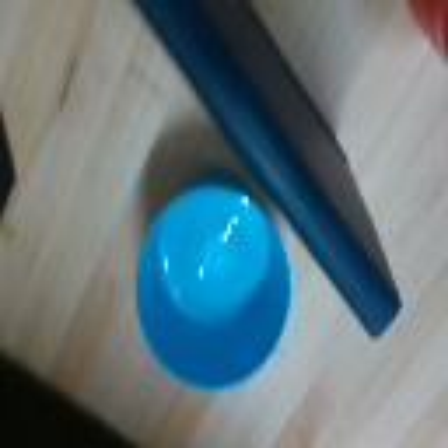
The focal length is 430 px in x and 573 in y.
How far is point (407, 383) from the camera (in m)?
0.397
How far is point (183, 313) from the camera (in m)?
0.367
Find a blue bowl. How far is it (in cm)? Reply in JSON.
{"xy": [215, 281], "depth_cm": 36.4}
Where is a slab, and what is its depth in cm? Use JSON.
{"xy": [281, 148], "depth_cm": 17.7}
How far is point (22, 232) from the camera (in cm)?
37.5
